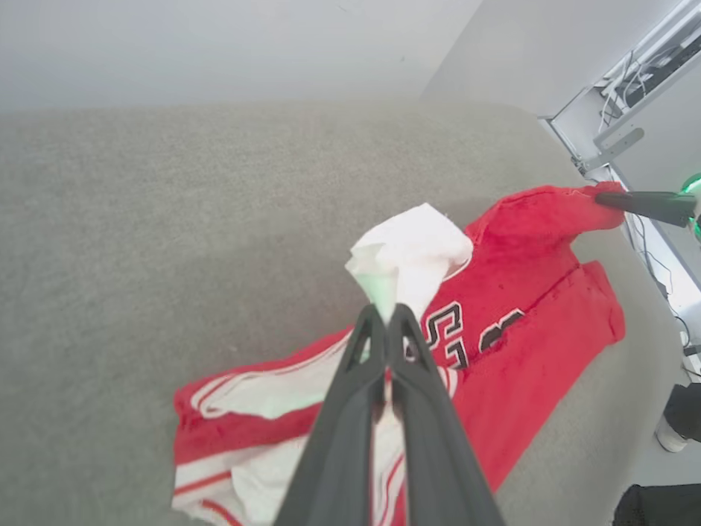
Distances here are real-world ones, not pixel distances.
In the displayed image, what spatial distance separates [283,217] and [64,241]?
0.463ft

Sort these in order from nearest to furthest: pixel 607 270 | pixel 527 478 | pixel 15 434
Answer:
pixel 15 434 < pixel 527 478 < pixel 607 270

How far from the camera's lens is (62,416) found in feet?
0.649

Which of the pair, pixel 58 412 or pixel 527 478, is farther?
pixel 527 478

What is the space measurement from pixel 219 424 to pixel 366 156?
0.931 ft

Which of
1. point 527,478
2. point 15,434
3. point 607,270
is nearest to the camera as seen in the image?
point 15,434

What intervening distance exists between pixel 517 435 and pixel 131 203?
0.348 metres

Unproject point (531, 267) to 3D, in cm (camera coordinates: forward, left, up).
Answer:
(39.3, -20.5, -0.5)

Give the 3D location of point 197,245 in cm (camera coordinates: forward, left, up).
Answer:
(26.9, 10.6, 1.3)

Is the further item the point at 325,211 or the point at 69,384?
the point at 325,211

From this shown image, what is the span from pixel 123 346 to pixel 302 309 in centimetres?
10.7

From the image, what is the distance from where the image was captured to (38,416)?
19.5 cm

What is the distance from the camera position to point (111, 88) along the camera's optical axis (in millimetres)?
387

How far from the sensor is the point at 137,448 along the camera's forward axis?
0.661 ft

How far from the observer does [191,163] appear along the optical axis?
30.5cm

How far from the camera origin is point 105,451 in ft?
0.645

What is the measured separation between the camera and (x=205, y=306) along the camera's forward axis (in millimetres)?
249

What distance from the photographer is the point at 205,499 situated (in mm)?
200

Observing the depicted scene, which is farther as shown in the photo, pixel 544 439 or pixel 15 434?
pixel 544 439

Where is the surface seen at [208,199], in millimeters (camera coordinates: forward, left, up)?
(292, 108, 49)

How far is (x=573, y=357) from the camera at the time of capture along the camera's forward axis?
355 mm

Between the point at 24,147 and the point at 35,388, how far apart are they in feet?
0.557

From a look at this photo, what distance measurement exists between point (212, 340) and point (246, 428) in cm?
5.8
